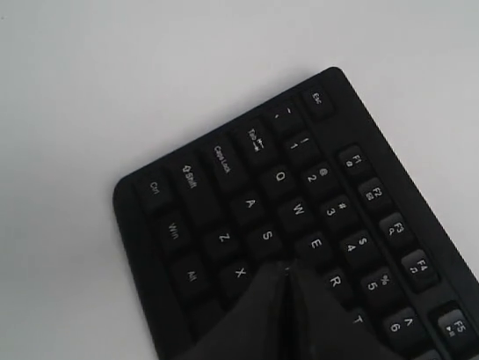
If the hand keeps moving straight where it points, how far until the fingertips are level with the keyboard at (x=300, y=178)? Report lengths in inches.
4.0 inches

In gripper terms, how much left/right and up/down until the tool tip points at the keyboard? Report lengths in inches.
right by 0.4 inches, up by 0.3 inches

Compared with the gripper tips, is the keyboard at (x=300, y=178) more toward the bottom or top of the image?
top

